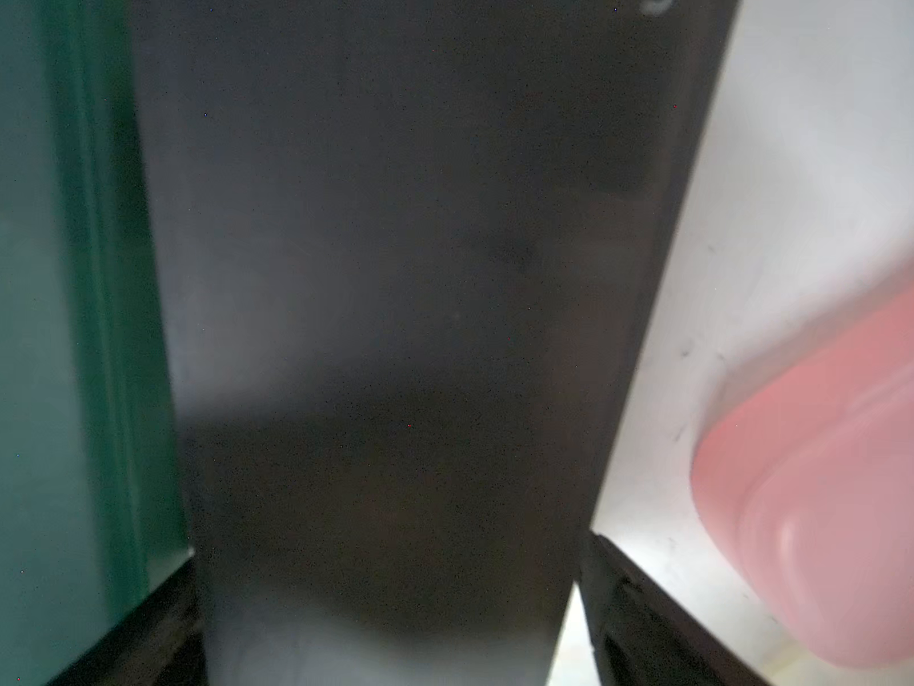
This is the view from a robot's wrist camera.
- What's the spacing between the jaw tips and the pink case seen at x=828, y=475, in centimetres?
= 8.9
